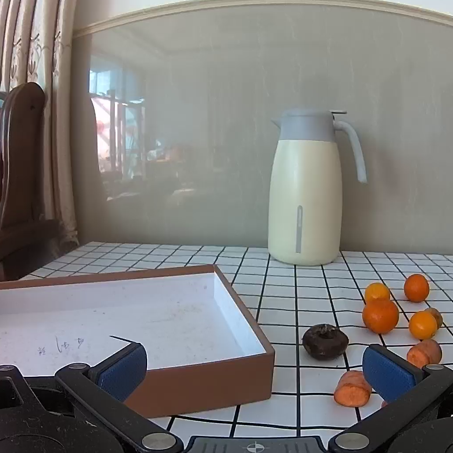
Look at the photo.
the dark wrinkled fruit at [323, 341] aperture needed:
38 mm.
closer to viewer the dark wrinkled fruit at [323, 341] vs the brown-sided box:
The dark wrinkled fruit.
